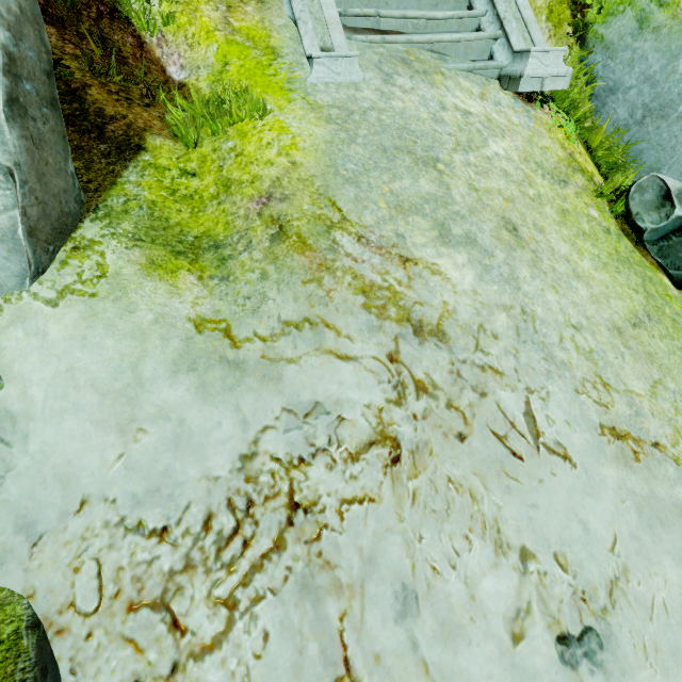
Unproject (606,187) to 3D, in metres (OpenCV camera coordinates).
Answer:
(2.99, -1.73, 3.84)

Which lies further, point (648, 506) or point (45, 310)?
point (648, 506)

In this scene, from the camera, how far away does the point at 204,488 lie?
1.92m

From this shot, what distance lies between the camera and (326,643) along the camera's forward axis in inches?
70.6

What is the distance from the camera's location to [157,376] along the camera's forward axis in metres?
2.05

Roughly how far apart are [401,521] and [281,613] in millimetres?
796

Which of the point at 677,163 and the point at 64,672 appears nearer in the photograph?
the point at 64,672

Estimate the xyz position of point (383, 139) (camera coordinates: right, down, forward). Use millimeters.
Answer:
(386, -1853, 3129)

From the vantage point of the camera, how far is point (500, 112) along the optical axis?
4008mm

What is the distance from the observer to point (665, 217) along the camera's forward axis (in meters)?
3.50

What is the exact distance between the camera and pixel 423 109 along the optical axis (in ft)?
11.6

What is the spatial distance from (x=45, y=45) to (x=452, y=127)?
326 cm

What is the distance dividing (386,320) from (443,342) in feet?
1.45

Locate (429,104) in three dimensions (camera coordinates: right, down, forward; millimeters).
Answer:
(937, -2485, 3590)

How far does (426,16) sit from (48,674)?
21.5ft

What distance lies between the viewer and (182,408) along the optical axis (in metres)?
2.03

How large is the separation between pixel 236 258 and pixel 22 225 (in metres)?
1.14

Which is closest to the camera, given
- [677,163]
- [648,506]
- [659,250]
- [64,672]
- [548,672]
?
[64,672]

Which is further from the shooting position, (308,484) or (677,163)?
(677,163)

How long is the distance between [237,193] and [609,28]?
6.65 m

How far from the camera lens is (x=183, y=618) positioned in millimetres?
1713

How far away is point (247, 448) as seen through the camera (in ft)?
6.66

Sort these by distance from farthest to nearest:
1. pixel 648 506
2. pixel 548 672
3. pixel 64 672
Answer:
1. pixel 648 506
2. pixel 548 672
3. pixel 64 672
